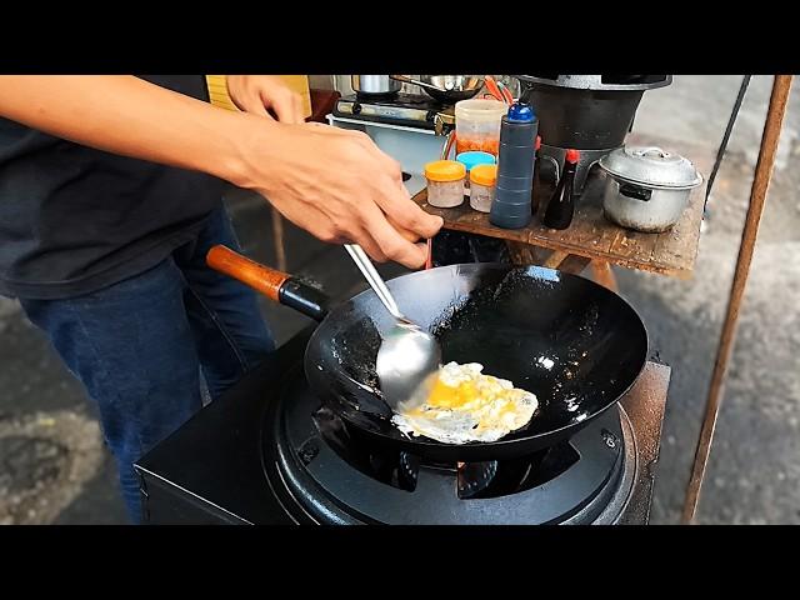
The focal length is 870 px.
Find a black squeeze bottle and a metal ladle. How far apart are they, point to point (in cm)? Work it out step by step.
Black squeeze bottle: pixel (515, 168), depth: about 128.8 cm
Metal ladle: pixel (399, 345), depth: about 93.5 cm
Gap across the image: about 29.9 cm
Depth gap = 128.8 - 93.5 = 35.3 cm
Straight-line distance = sqrt(gap across the image^2 + depth gap^2) = sqrt(29.9^2 + 35.3^2) = 46.3 cm
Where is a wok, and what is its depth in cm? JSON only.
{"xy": [470, 329], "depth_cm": 103.3}
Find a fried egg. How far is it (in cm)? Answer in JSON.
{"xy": [468, 406], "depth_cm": 93.5}
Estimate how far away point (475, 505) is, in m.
0.819
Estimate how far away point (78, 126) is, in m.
0.807
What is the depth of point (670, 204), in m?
1.283
